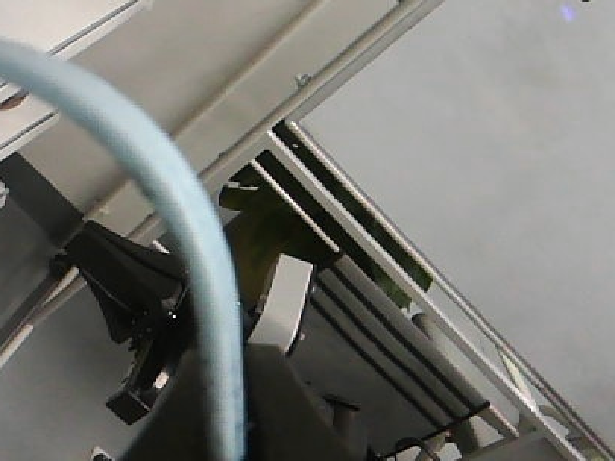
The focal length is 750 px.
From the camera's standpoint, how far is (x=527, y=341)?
129.3 cm

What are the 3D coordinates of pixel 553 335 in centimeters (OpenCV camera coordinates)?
(39.5, 17.1, 127.9)

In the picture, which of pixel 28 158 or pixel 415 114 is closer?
pixel 415 114

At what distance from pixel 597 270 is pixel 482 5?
17.40 inches

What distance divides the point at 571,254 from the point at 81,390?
0.994 m

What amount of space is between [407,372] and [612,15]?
66.4 centimetres

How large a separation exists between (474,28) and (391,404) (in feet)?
2.196

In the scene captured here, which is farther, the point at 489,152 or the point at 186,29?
the point at 186,29

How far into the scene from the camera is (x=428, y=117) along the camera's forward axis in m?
1.187

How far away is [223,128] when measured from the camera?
162.3 centimetres

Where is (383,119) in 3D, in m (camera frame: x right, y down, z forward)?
(0.119, -0.177, 1.208)

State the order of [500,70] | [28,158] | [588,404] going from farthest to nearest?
[28,158] > [588,404] > [500,70]

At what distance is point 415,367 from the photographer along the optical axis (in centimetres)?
136.3

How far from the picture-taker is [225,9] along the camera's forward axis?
1.458 meters

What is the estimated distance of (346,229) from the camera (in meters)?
1.308

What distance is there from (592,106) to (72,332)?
1125mm

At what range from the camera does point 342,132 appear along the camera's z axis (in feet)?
4.060

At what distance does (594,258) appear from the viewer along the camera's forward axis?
120.5 centimetres

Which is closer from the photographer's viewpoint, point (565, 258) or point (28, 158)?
point (565, 258)

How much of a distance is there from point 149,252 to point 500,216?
813 mm

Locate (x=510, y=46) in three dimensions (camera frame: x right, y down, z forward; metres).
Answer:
(0.293, -0.269, 1.128)

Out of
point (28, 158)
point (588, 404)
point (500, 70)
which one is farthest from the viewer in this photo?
point (28, 158)

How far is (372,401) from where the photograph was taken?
4.555ft
